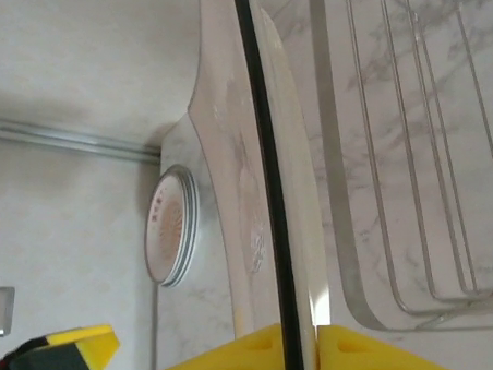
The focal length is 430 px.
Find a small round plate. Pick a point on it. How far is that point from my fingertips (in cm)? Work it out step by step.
Where the fingertips would meet: at (306, 346), depth ≈ 9.3 cm
Small round plate: at (169, 226), depth ≈ 70.7 cm
Ahead = object depth − fingertip depth = 70.7 − 9.3 = 61.4 cm
Right of the fingertips ≈ -22.2 cm
Down from the fingertips ≈ 4.0 cm
Total distance = √(ahead² + right² + down²) = √(61.4² + (-22.2)² + 4.0²) = 65.4 cm
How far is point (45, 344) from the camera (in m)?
0.344
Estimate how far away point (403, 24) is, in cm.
38.1
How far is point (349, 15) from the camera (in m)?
0.425
